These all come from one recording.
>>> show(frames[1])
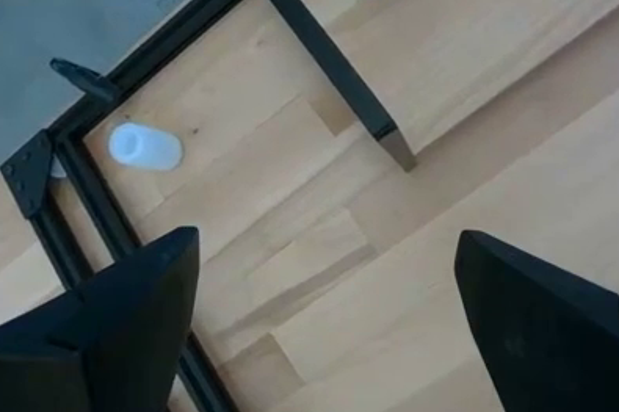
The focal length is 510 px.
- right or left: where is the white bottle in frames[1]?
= left
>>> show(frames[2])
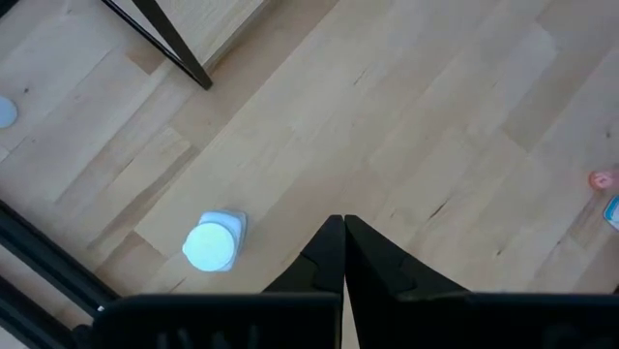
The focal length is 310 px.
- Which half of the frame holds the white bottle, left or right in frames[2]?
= left
